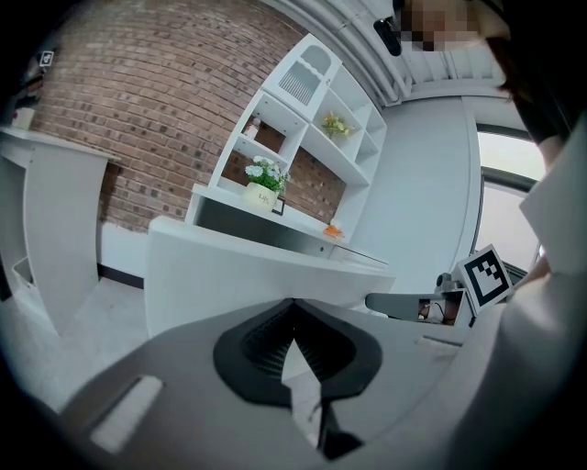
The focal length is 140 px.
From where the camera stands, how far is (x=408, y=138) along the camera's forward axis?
1.040m

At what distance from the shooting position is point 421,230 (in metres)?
0.871

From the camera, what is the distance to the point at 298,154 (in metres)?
0.964

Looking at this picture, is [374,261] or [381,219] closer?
[374,261]

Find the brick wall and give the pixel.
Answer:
(138,118)

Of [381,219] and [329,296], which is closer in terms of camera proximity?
[329,296]

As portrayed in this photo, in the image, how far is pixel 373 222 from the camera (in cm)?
119.9

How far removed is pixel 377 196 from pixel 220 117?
1432 millimetres

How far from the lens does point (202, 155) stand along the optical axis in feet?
2.163

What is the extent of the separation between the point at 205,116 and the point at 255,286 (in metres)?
1.001

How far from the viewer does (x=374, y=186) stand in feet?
4.135

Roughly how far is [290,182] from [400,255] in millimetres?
1060

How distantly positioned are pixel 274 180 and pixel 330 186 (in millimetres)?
869

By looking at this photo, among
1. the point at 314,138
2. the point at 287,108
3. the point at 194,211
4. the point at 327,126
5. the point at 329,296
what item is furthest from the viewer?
the point at 327,126

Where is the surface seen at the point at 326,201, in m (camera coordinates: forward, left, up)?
(1.245, -0.305, 0.291)

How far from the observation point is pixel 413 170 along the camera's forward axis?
3.234 feet

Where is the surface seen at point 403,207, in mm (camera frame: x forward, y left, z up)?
(1018, -962, 219)

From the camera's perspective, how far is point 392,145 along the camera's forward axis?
1.182 metres
